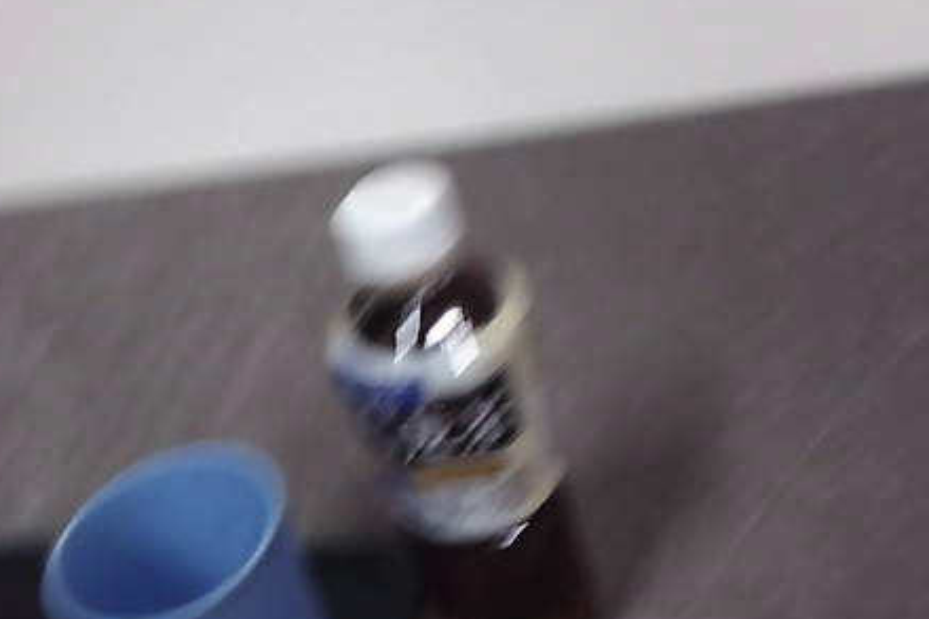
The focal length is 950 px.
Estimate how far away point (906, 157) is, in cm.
57.7
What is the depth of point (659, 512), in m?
0.425
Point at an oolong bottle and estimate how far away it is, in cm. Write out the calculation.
Location: (457, 427)
Endpoints: (370, 445), (543, 408)
Size in the image = √((543 − 370)² + (445 − 408)²) = 177 px
Physical size ≈ 5.2 cm
Distance = focal length × physical size ÷ size in the image = 950 × 5.2 ÷ 177 = 27.9 cm
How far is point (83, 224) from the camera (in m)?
0.771
